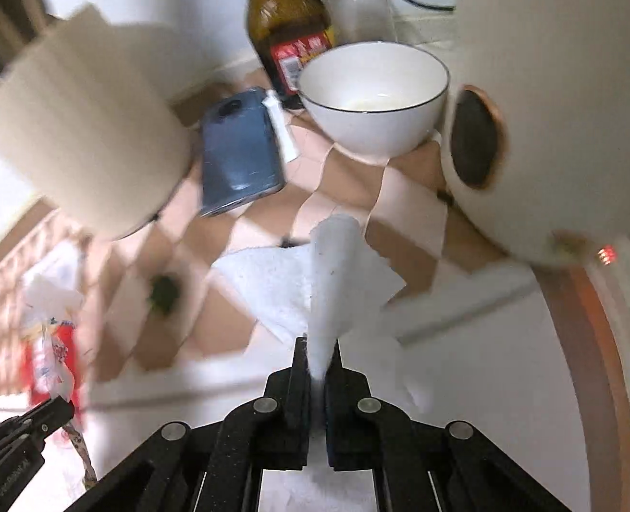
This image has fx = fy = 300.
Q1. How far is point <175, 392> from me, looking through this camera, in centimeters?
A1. roughly 18.1 centimeters

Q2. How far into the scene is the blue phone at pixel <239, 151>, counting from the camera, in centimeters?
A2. roughly 25.4 centimeters

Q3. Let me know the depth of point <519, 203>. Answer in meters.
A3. roughly 0.130 meters

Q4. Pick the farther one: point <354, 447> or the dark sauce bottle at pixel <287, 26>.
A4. the dark sauce bottle at pixel <287, 26>

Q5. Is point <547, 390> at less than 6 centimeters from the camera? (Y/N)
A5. N

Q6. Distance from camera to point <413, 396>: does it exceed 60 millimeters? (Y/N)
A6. Y

